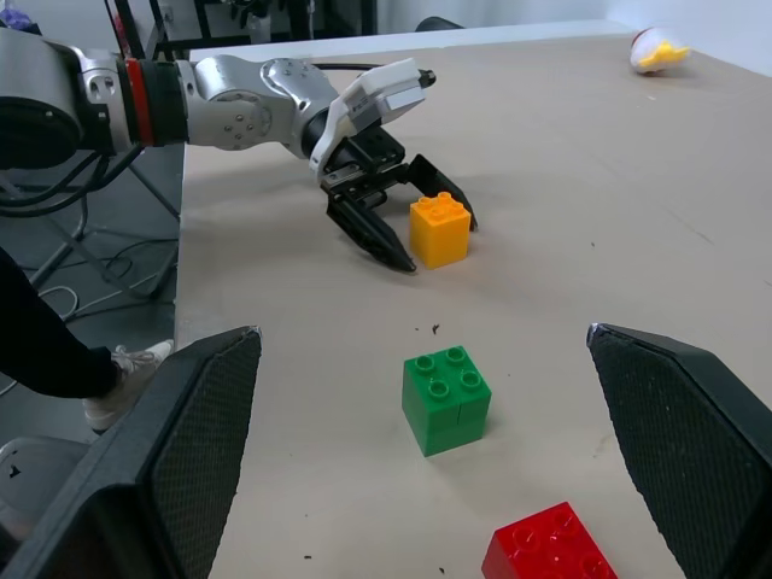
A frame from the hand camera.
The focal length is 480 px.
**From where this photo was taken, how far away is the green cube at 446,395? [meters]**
Maybe 0.201 m.

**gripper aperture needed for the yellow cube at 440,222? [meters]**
Around 0.040 m, I'd say.

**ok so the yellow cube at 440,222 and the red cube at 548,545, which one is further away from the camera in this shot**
It's the yellow cube.

